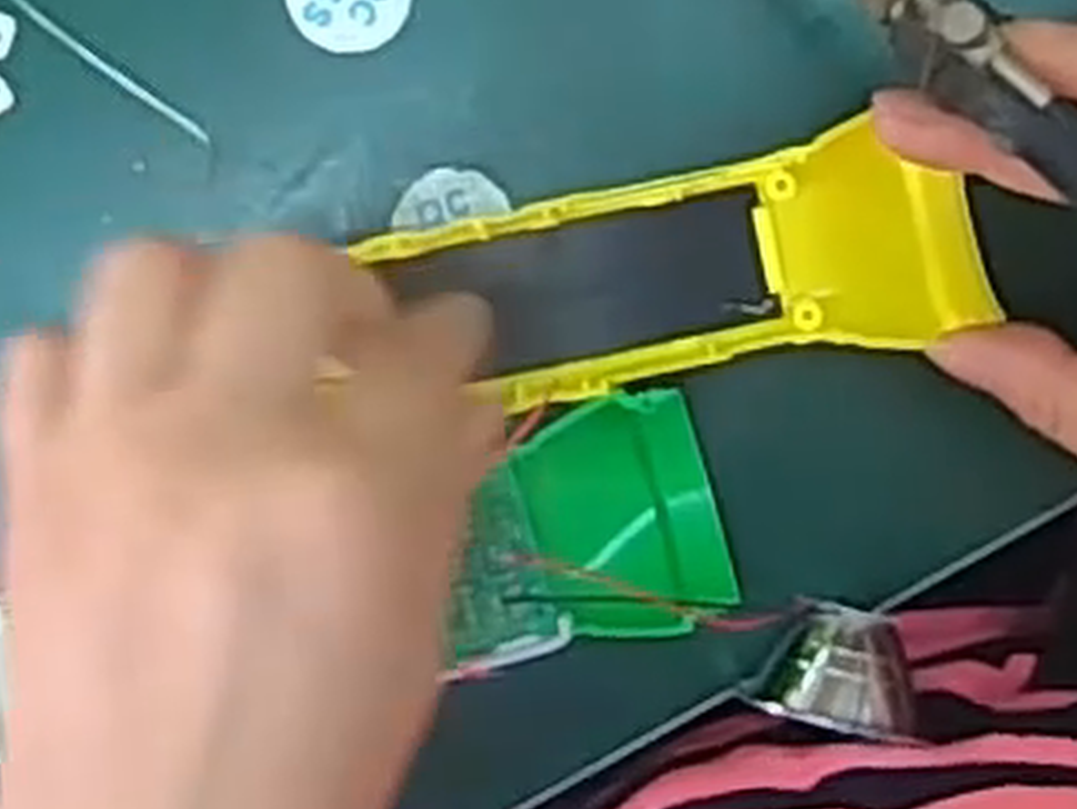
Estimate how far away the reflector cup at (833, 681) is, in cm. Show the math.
Edge pixels: (750, 693), (914, 693)
Real size ≈ 3.6 cm
Apparent size = 914 − 750 = 164 px
Focal length ≈ 1790 px
Distance from the camera = focal length × real size / apparent size = 1790 × 3.6 / 164 = 39.3 cm
